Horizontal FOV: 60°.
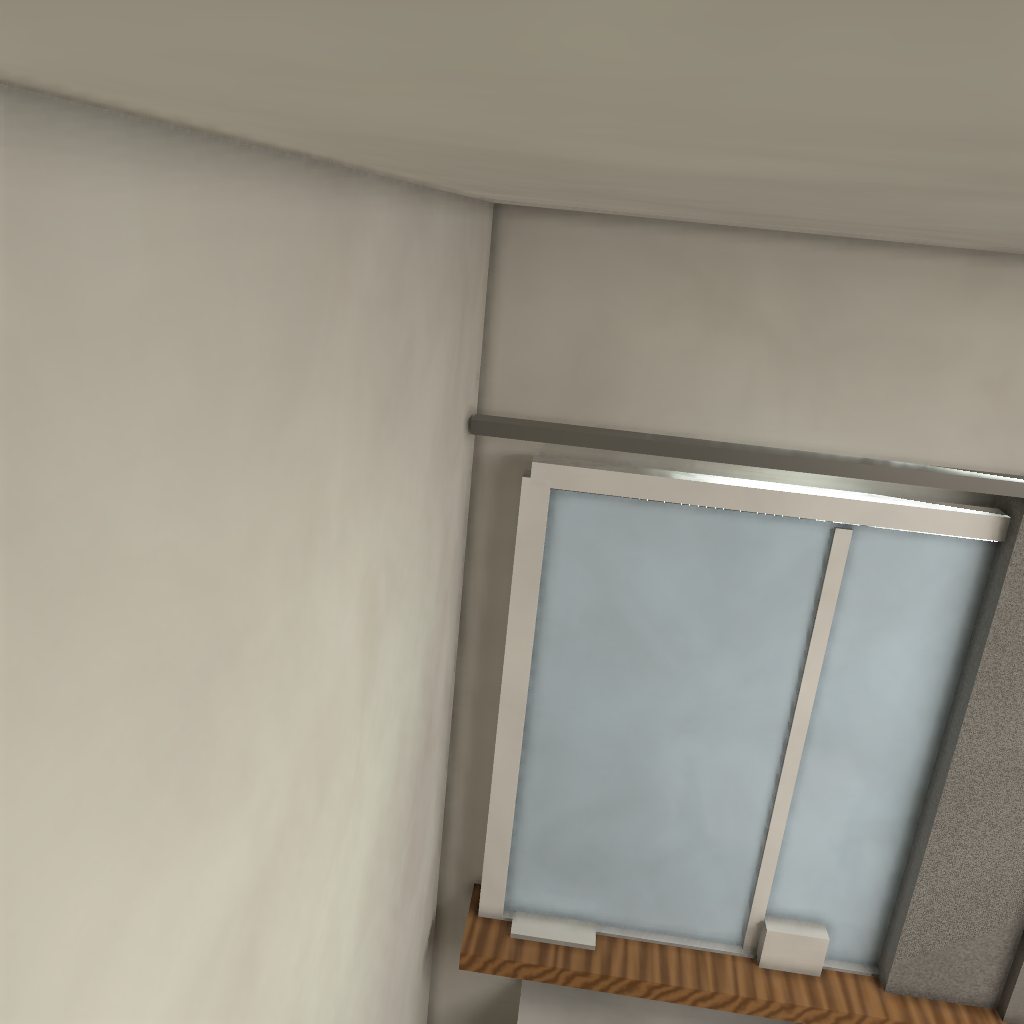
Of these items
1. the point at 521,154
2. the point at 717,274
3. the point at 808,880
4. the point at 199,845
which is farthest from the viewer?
the point at 808,880

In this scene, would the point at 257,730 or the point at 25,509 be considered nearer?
the point at 25,509

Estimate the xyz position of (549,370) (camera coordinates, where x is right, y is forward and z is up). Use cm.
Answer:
(9.3, 217.3, 35.0)

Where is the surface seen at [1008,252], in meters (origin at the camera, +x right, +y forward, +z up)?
(1.113, 1.968, 0.581)

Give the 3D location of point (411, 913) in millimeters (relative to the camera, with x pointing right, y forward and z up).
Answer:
(-244, 2131, -974)

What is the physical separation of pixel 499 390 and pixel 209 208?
161.5 cm

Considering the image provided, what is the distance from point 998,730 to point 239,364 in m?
2.13

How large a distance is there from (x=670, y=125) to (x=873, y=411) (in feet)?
6.57

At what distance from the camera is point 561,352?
7.076 feet

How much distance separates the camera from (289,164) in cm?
73.6

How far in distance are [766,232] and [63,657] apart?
1.90 meters

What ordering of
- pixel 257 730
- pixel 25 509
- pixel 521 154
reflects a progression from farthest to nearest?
pixel 257 730, pixel 521 154, pixel 25 509

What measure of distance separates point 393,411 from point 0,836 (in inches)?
34.11

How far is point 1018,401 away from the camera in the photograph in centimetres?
208.3

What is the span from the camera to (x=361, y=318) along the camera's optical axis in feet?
3.35

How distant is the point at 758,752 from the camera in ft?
7.62

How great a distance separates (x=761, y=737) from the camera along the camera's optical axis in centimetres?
230.8

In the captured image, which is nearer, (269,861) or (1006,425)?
(269,861)

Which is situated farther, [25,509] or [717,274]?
[717,274]

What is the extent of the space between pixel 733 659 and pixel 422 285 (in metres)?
1.35

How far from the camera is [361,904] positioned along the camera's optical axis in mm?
1464

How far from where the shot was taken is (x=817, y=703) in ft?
7.42

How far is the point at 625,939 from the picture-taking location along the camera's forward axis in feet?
8.25
